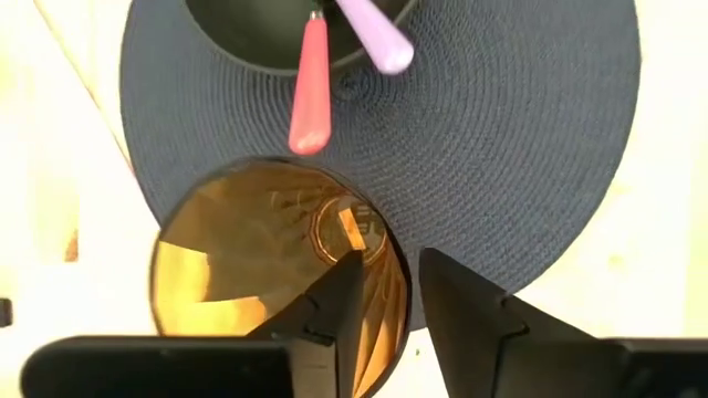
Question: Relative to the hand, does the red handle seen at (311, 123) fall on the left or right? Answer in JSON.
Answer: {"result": "left"}

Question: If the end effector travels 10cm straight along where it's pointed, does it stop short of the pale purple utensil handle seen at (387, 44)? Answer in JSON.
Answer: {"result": false}

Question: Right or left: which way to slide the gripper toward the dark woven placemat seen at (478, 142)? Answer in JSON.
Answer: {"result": "right"}

